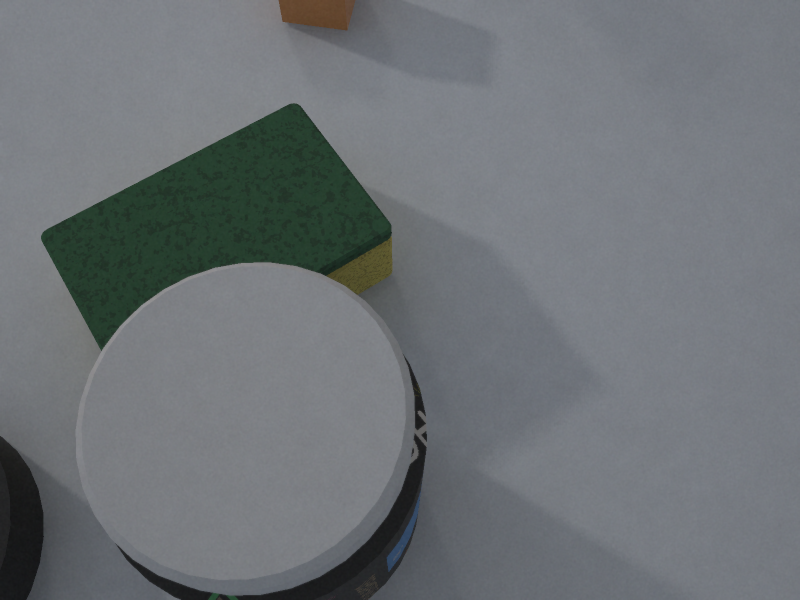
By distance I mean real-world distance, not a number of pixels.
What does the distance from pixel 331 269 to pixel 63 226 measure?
93 mm

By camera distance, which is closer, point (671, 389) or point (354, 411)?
point (354, 411)

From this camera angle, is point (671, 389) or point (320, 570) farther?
point (671, 389)

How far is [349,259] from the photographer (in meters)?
0.26

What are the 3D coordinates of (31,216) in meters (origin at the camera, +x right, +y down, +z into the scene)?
(-0.146, -0.033, 0.305)

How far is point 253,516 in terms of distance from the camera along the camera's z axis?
0.15 m

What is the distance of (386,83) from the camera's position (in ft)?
1.09

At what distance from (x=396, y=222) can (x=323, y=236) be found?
0.05m

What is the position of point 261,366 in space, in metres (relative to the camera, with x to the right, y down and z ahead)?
(-0.030, 0.015, 0.168)

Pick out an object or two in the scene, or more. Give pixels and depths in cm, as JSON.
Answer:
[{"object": "jar", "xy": [255, 439], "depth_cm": 16.1}]

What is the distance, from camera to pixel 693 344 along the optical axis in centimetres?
28.2

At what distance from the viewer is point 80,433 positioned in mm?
162

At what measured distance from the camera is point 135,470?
0.521 feet

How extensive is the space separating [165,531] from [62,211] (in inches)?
7.61

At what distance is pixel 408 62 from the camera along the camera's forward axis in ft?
1.11

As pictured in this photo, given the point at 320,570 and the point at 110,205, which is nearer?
the point at 320,570

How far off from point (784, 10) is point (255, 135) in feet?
0.82

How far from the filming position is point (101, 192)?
1.015 ft
